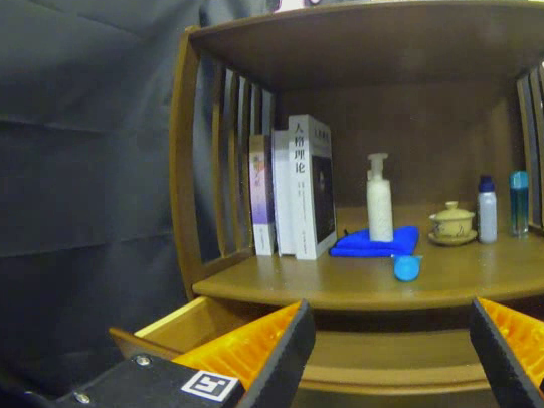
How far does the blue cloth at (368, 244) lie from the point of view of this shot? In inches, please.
20.9 in
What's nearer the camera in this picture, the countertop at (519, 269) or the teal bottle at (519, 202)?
The countertop
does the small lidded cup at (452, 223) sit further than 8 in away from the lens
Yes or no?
Yes
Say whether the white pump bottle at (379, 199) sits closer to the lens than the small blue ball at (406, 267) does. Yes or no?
No
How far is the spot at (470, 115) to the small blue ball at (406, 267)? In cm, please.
43.0 cm
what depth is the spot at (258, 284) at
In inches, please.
16.8 in
